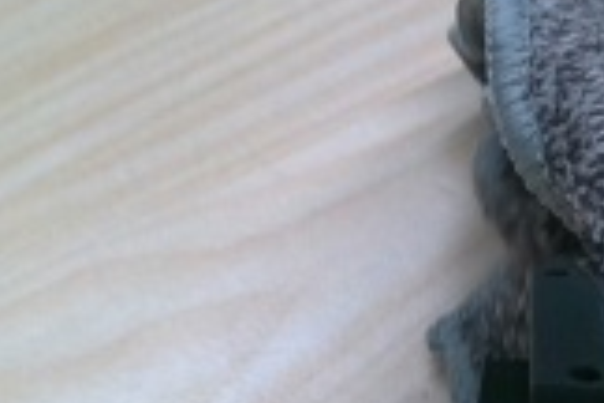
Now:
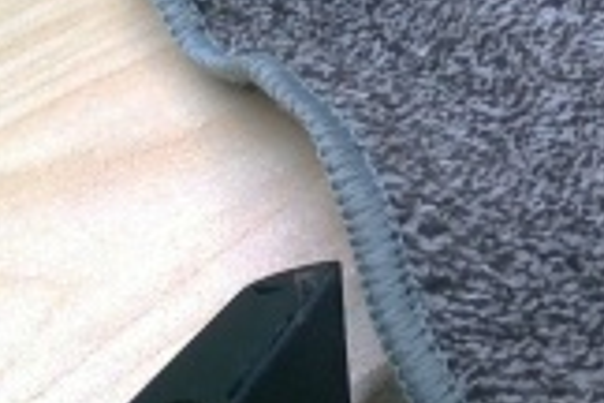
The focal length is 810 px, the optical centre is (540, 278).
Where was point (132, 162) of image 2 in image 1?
[51, 371]
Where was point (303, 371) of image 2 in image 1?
on the gripper
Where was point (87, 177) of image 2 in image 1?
[9, 386]
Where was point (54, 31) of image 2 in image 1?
out of view
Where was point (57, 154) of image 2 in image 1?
out of view
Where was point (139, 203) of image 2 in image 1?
out of view
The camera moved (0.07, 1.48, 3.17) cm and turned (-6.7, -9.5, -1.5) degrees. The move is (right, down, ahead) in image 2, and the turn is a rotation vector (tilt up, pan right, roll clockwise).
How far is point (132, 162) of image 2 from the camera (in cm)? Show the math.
Match in image 1: (51, 371)
Lens distortion: small
With the camera's turn undone = (51, 371) rotated by (6.7, 9.5, 1.5) degrees = (220, 262)
Shift in y = 262 - 162 = 100 px
Pixels from centre = 262 - 278 = -16 px
Depth = (focal length * move down - pixels from centre * move ahead) / shift = (810 * 1.48 - (-16) * 3.17) / 100 = (1198.8 - (-50.72)) / 100 = 1249.52 / 100 = 12.5 cm
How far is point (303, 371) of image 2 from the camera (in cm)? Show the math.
Match in image 1: it moves with the camera, so can't triangulate
Depth ~ 7.7 cm
